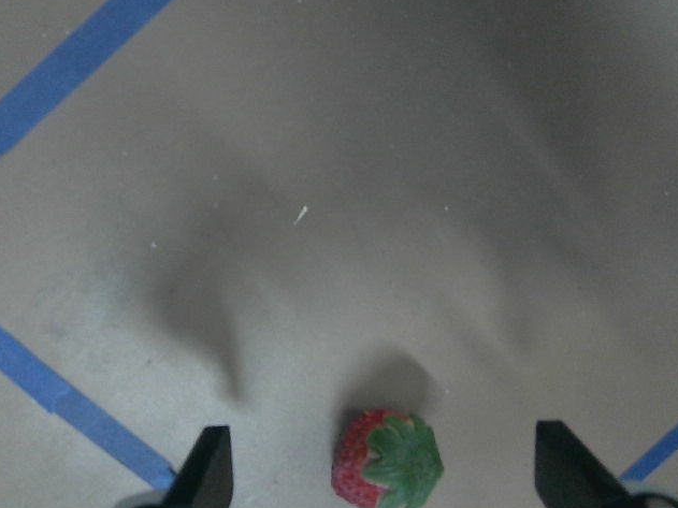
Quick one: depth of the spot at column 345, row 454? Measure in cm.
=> It's 15.0 cm away.
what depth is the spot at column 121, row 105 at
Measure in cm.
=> Somewhere near 13.1 cm.
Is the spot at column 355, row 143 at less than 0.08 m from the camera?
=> No.
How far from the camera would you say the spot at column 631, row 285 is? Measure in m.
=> Around 0.173 m.
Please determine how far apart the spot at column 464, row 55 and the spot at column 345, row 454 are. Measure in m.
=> Roughly 0.123 m in a straight line.
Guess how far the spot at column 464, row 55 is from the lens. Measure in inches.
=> Roughly 5.7 in.
